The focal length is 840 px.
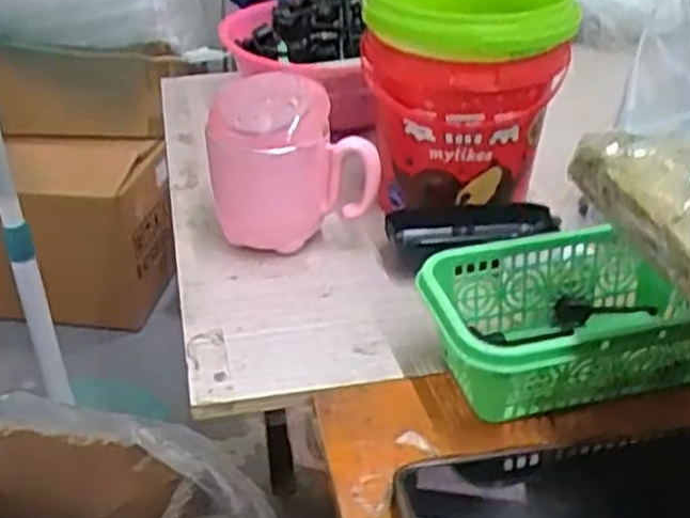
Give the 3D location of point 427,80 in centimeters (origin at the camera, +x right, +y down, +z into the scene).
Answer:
(4.9, -10.7, 50.7)

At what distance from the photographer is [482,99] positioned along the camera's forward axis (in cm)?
52.1

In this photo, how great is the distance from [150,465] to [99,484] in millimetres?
70

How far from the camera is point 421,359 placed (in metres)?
0.475

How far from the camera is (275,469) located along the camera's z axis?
1.242 metres

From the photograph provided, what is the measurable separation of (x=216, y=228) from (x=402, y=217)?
12.9cm

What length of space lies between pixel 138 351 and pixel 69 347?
0.132m

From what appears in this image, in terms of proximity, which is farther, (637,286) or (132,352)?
(132,352)

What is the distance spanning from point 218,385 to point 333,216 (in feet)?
0.515

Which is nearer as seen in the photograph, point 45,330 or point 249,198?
point 249,198

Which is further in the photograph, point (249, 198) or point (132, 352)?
point (132, 352)

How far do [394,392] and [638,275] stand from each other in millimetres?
162

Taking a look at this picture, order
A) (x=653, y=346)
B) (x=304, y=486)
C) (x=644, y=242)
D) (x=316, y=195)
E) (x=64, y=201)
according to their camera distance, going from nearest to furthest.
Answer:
1. (x=644, y=242)
2. (x=653, y=346)
3. (x=316, y=195)
4. (x=304, y=486)
5. (x=64, y=201)

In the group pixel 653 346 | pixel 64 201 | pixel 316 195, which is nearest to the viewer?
pixel 653 346

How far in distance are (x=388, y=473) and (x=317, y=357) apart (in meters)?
0.099

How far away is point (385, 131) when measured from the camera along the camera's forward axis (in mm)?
563

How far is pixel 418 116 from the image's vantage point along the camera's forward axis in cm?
53.5

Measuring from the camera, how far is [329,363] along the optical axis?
47.1 cm

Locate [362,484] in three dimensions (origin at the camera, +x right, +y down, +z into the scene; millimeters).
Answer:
(8, 106, 391)

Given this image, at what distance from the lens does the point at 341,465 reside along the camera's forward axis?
1.310 feet

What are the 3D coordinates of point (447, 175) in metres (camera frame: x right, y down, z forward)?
(0.067, -0.055, 0.555)

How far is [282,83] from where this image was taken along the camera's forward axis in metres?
0.542

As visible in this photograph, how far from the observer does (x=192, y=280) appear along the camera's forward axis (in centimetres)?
53.7
